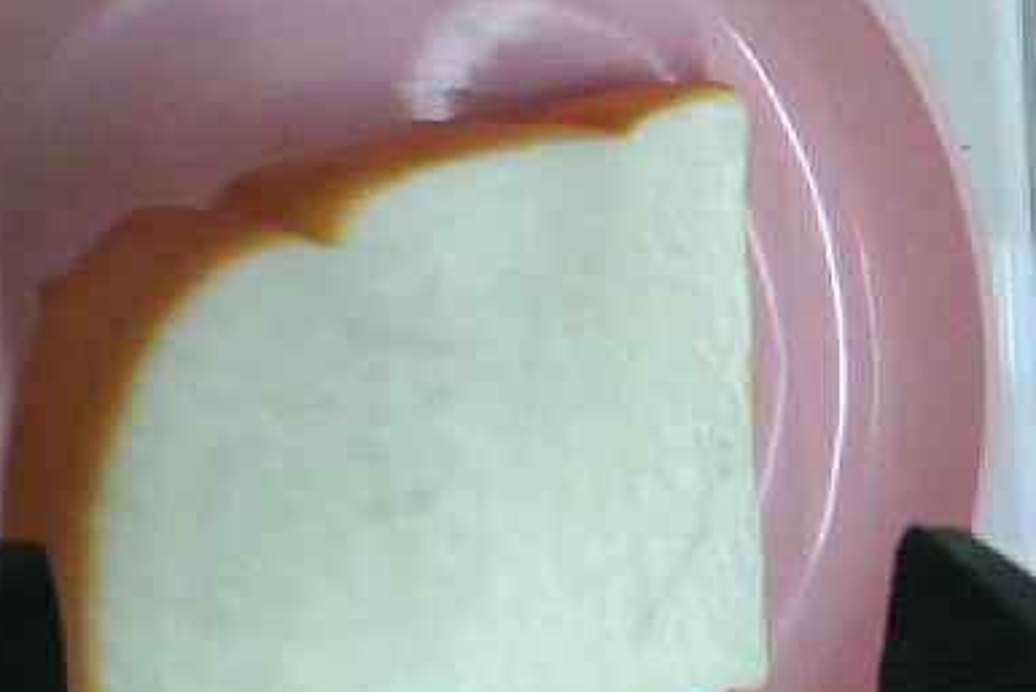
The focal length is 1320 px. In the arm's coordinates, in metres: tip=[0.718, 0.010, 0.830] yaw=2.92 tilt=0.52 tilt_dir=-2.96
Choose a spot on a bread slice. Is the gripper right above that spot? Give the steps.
Bread slice: pixel (383, 475)
Going straight down, the gripper lands at: (284, 481)
Offset right in the picture ≈ 0.014 m
Offset up in the picture ≈ -0.002 m
Picture right, in the arm's axes = (cos(yaw), sin(yaw)) = (cos(2.92), sin(2.92)) = (-0.976, 0.220)
Picture up, in the arm's axes = (-sin(yaw), cos(yaw)) = (-0.220, -0.976)
Move = offset right × picture right + offset up × picture up = 0.014 × (-0.976, 0.220) + (-0.002) × (-0.220, -0.976) = (-0.013, 0.005) m
Target = tip + move = (0.718, 0.010) + (-0.013, 0.005) = (0.705, 0.015) m
Length of the move = √((-0.013)² + 0.005²) = 0.014 m
Lined up (within 0.02 m)? 0.014 < 0.02, so yes
